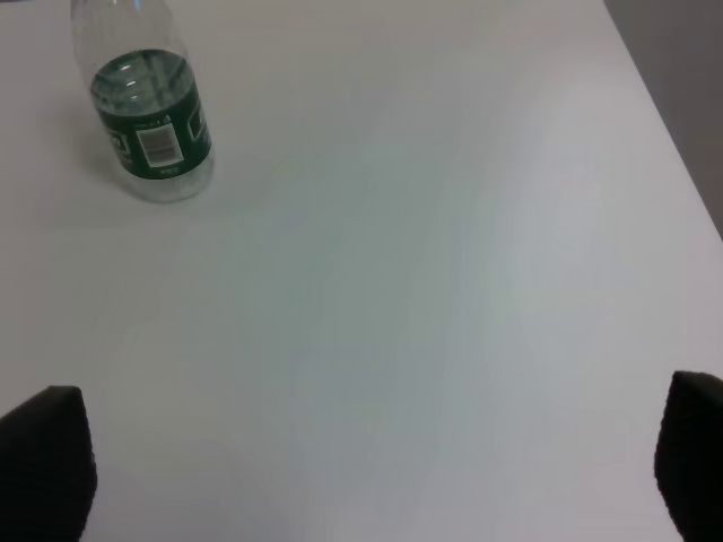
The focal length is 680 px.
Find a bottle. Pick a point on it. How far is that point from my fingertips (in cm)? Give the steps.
Where the fingertips would meet: at (385, 449), depth ≈ 12.0 cm
Bottle: at (131, 57), depth ≈ 37.4 cm
Ahead = object depth - fingertip depth = 37.4 - 12.0 = 25.4 cm
Right of the fingertips ≈ -12.8 cm
Down from the fingertips ≈ -15.0 cm
Distance = √(ahead² + right² + down²) = √(25.4² + (-12.8)² + (-15.0)²) = 32.2 cm
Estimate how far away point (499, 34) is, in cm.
54.7
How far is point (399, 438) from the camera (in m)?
0.344
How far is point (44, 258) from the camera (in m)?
0.416
